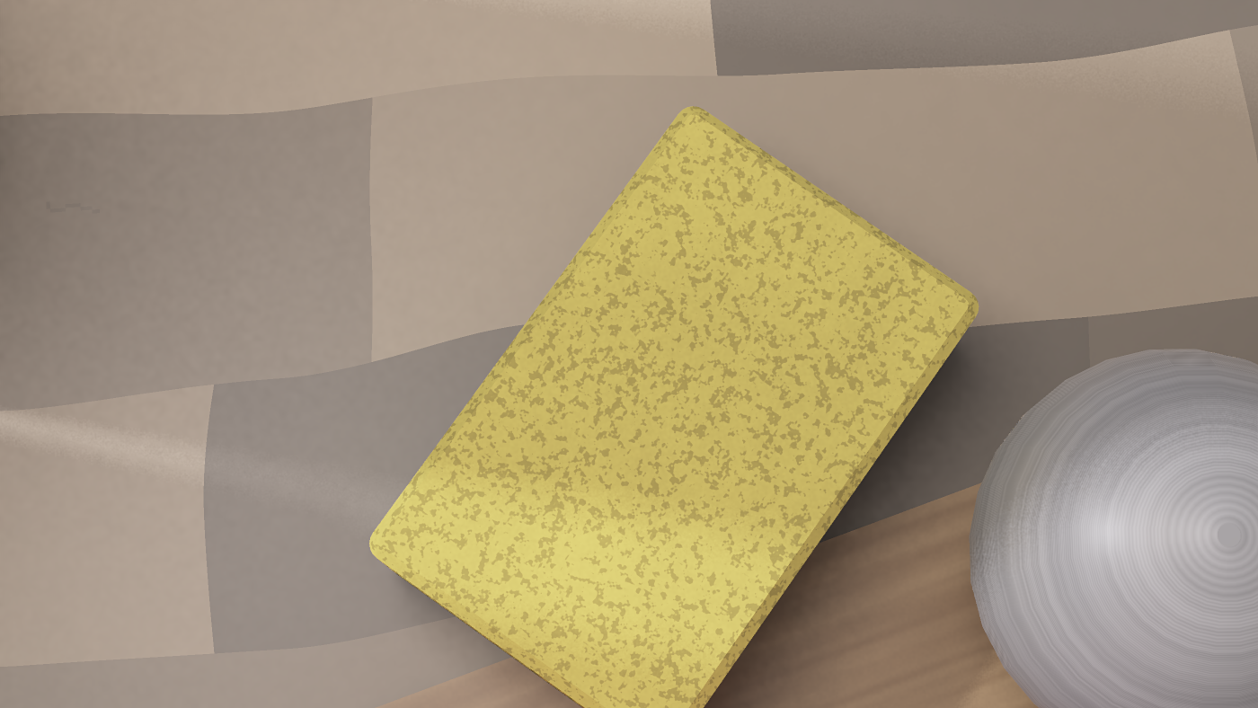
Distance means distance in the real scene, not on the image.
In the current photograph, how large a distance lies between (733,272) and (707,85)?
6.0cm

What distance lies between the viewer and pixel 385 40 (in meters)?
0.458

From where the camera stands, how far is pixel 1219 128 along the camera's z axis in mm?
455

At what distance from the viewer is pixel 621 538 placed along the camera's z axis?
40.2 centimetres

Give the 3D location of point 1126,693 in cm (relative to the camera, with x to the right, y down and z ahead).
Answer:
(7.9, 5.4, 37.9)

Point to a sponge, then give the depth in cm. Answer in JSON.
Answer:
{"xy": [674, 425], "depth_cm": 40.5}

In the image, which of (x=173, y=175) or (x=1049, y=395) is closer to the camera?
(x=1049, y=395)

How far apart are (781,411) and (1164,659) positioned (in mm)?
76

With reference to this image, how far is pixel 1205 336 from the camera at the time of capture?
0.448 m

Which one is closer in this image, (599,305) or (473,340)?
(599,305)

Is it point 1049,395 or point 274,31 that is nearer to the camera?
point 1049,395

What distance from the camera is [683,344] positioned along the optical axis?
1.336ft

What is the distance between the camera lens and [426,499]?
403 mm

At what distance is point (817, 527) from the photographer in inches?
15.84

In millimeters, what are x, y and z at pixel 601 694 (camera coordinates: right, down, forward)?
(-5, 57, 397)

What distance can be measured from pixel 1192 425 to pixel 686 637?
0.296 ft

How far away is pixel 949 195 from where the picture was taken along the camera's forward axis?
1.485 feet

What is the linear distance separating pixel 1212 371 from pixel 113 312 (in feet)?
0.663
